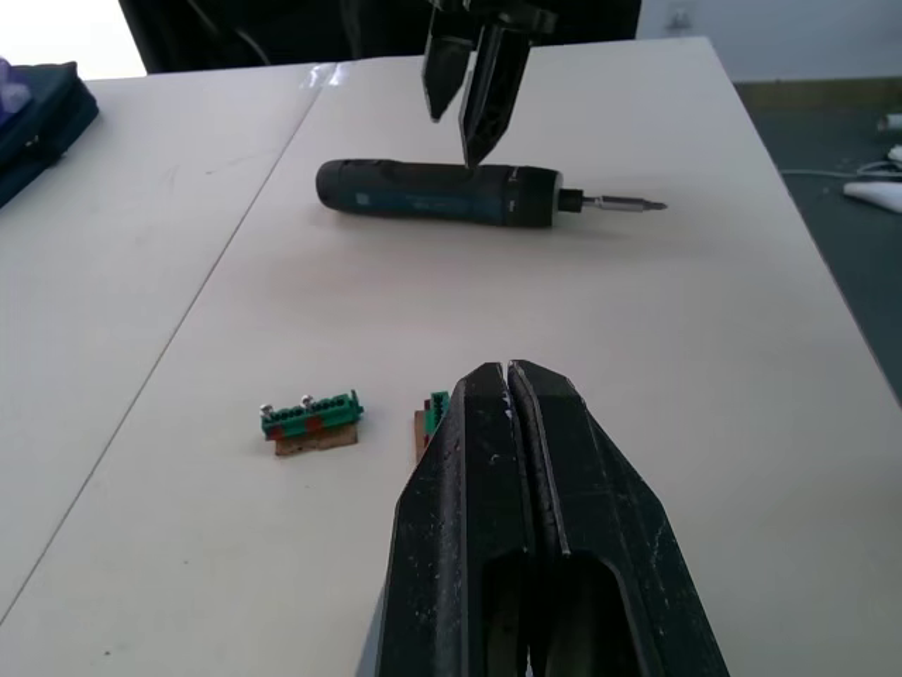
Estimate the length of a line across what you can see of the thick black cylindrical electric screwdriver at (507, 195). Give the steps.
True size: about 21.4 cm
Endpoints: (316, 183), (666, 206)
Apparent size = sqrt((666 - 316)^2 + (206 - 183)^2) = 351 px
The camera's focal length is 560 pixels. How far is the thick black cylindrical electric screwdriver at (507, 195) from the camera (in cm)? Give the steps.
Depth = focal length * true size / apparent size = 560 * 21.4 / 351 = 34.1 cm
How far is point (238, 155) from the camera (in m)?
0.449
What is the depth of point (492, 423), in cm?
6.8
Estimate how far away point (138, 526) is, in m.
0.222
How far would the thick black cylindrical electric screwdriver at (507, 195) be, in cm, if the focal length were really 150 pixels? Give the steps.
Depth = focal length * true size / apparent size = 150 * 21.4 / 351 = 9.1 cm
